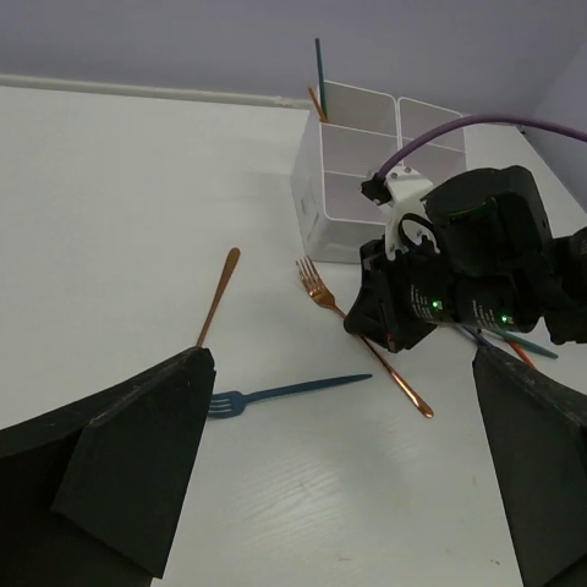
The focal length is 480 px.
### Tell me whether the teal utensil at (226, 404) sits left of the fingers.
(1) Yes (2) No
(1)

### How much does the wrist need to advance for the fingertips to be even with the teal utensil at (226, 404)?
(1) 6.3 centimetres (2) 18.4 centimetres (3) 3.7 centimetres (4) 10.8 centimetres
(4)

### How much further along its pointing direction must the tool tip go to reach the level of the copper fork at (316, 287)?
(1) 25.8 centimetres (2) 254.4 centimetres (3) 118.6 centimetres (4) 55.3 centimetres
(1)

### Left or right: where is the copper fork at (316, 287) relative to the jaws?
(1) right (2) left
(2)

